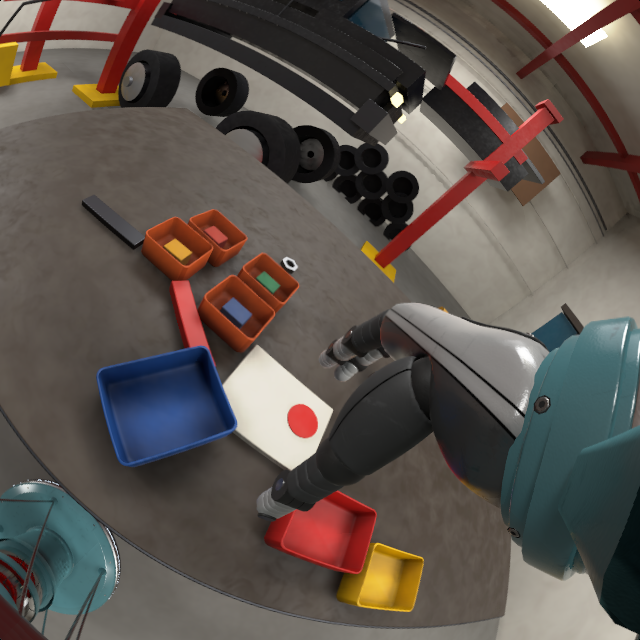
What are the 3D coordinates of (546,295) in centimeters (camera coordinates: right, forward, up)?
(487.6, 442.7, 52.7)

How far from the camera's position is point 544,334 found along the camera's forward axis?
1.419 meters

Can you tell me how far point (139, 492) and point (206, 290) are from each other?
306mm

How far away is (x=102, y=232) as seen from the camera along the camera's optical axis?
320 mm

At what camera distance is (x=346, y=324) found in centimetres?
59.7

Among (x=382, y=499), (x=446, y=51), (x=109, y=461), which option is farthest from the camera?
(x=446, y=51)

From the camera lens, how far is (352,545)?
28.7 centimetres

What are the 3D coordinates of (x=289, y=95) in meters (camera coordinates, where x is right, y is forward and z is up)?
(-0.640, 4.332, 4.712)

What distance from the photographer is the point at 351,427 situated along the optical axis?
8.7 cm

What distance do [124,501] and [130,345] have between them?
18.5 centimetres

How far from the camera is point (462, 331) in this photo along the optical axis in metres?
0.076

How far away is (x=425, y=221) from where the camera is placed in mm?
2931

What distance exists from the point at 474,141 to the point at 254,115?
235.5 centimetres

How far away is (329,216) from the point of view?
3.505m

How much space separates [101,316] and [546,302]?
6472 millimetres

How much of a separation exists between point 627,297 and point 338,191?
5587mm

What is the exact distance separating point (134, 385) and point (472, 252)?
19.875 ft

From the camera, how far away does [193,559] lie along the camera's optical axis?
186mm

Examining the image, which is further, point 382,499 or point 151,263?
point 382,499

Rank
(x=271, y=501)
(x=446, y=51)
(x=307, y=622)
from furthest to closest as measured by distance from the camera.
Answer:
(x=446, y=51), (x=307, y=622), (x=271, y=501)

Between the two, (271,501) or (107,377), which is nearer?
(271,501)

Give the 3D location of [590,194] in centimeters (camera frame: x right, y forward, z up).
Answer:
(543.0, 308.5, 251.9)

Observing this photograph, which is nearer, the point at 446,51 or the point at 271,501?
the point at 271,501
